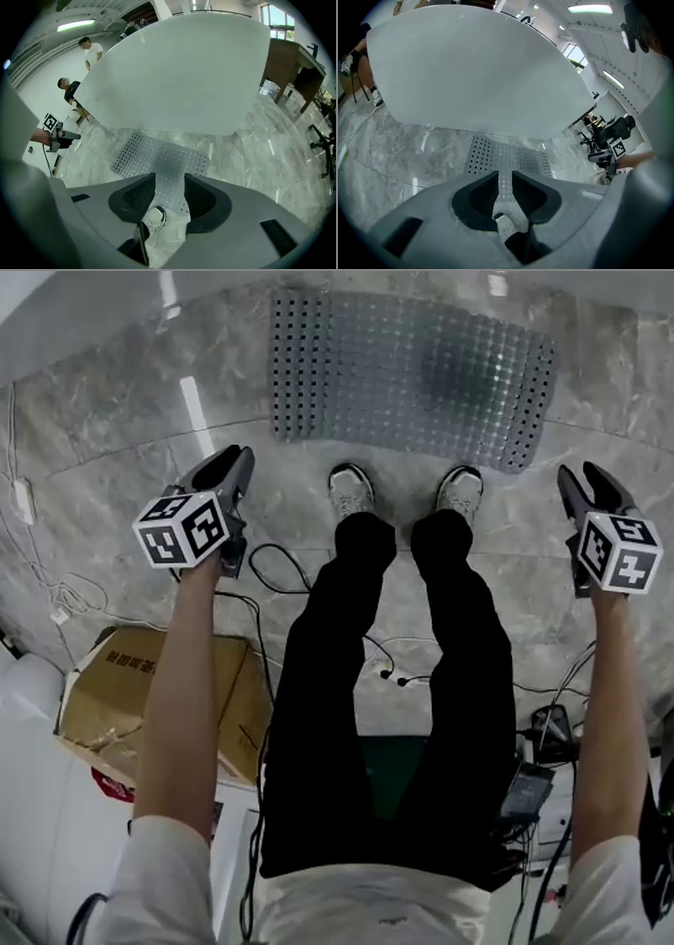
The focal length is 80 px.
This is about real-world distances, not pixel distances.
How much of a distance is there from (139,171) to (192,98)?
0.51 metres

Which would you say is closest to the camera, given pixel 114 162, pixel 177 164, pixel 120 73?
pixel 120 73

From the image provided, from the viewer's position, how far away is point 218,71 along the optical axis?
19.4cm

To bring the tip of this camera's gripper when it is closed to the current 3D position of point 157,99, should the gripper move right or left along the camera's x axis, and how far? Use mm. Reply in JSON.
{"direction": "left", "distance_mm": 56}

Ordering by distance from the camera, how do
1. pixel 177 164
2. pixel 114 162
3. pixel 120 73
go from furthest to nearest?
pixel 114 162, pixel 177 164, pixel 120 73

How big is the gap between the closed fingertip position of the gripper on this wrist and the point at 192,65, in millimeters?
311

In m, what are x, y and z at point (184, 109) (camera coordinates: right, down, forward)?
(0.072, -0.128, 0.377)

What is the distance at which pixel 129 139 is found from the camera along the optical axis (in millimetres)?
651

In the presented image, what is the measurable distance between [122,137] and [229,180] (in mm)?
876

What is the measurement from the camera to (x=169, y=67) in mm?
231

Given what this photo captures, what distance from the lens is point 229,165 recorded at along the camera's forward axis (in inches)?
14.16

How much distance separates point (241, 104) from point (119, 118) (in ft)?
2.74

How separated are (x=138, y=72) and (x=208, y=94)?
29.7 centimetres

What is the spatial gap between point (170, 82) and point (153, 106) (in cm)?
17.2

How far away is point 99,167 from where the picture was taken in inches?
22.12

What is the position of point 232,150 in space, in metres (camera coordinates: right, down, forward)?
(0.373, 0.094, 0.396)

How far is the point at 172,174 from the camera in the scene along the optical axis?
41.3 centimetres

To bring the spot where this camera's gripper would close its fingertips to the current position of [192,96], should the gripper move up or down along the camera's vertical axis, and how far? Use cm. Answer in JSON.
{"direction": "up", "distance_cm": 21.3}

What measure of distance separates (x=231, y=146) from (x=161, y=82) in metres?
0.51

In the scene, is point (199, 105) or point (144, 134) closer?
point (199, 105)

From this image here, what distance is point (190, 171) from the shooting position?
1.300 feet

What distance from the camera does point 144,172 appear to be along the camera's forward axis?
45.6 centimetres

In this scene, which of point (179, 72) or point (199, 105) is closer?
point (179, 72)

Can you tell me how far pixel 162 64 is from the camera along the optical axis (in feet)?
0.73

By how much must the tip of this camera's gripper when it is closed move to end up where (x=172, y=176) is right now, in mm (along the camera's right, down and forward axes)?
(21, 180, 299)

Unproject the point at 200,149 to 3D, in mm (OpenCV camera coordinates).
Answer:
(186, 92, 453)

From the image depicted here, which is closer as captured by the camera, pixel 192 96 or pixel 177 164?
pixel 192 96
